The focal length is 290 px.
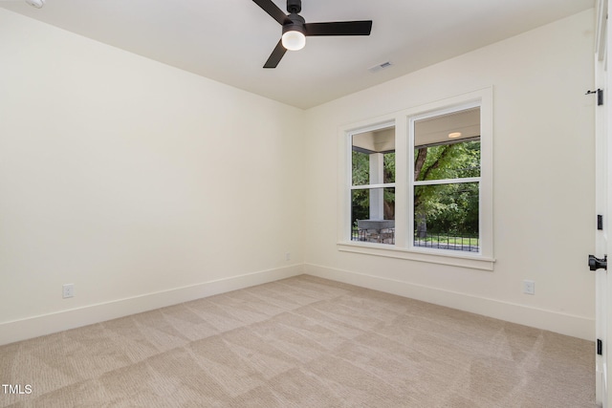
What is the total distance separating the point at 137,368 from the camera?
6.62 ft

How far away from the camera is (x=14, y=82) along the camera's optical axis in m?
2.47

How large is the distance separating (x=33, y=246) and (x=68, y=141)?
99 cm

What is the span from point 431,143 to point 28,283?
4.36 meters

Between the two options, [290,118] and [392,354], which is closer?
[392,354]

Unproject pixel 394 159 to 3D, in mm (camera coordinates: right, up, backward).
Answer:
(1185, 602, -3852)

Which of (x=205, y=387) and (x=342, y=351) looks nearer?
(x=205, y=387)

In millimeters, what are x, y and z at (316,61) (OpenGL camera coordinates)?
(114, 1621, -3270)

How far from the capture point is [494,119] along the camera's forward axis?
2.95 metres

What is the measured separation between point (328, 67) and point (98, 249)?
125 inches

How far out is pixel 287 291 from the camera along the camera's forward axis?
3822 millimetres

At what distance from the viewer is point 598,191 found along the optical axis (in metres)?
1.70

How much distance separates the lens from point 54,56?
2.65 m

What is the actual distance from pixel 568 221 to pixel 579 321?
33.7 inches

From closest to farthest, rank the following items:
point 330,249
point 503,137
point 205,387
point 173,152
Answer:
point 205,387 → point 503,137 → point 173,152 → point 330,249

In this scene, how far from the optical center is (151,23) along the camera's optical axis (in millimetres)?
2598

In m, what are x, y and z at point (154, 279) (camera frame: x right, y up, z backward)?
(-1.71, -0.85, -3.24)

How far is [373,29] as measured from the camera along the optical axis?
8.84 feet

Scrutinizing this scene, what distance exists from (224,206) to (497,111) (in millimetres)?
3358

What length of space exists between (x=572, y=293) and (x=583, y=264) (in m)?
0.28

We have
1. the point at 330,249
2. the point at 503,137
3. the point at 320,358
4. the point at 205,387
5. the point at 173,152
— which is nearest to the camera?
the point at 205,387

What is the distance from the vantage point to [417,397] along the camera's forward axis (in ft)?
5.62

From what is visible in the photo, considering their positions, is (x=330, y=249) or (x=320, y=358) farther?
(x=330, y=249)
